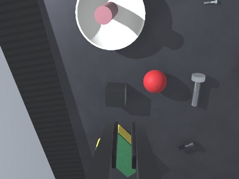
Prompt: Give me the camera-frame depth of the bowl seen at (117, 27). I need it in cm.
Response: 41.0

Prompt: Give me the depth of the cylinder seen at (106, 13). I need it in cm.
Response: 33.1

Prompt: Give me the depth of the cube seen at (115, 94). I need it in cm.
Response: 43.1

